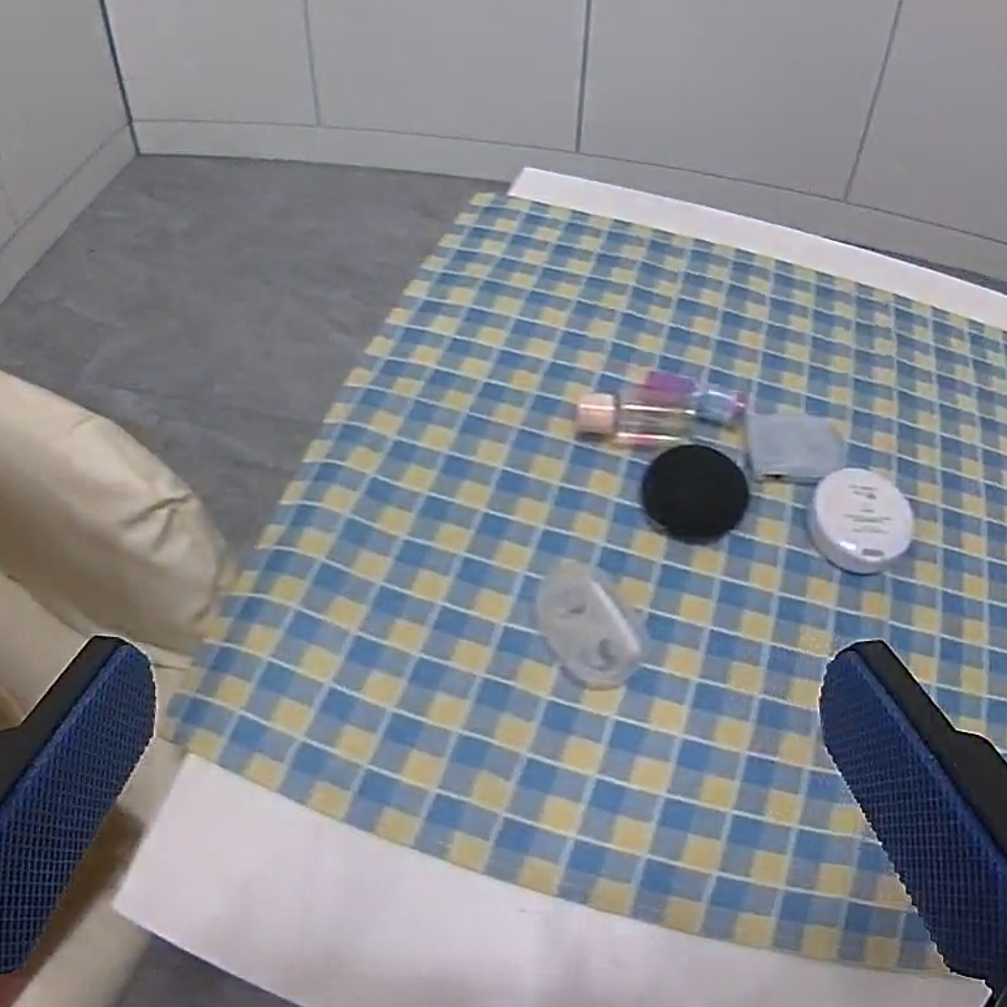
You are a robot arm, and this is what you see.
Which vertical line of a 3x3 composition grid lies closer to the white round compact: left or right?
=> right
Pushing the black round puff rightward: does that bring it nearer the image centre?
=> no
To bring the black round puff horizontally closer to the white round compact, is moving it leftward in the image the wrong way?
=> yes
